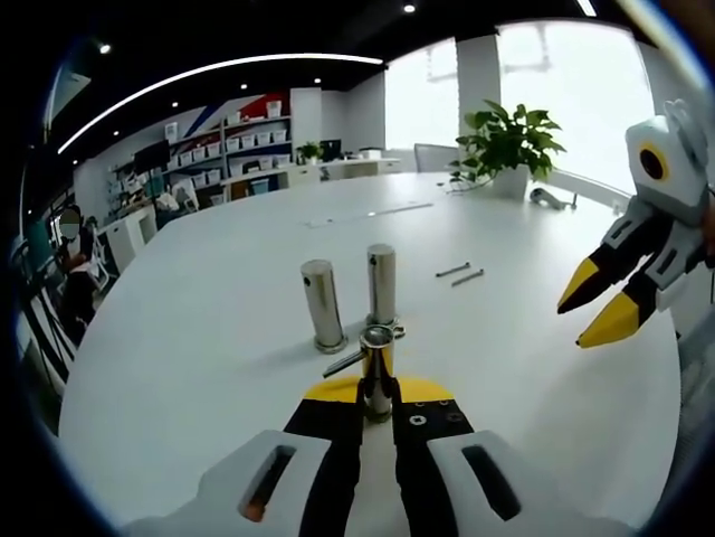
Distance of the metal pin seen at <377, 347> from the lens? It's about 89 millimeters away.
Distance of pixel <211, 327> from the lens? It's about 180 millimeters away.
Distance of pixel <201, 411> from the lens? It's about 106 millimeters away.
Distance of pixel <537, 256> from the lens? It's about 294 millimeters away.
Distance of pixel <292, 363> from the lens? It's about 153 millimeters away.
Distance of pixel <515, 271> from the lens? It's about 257 millimeters away.
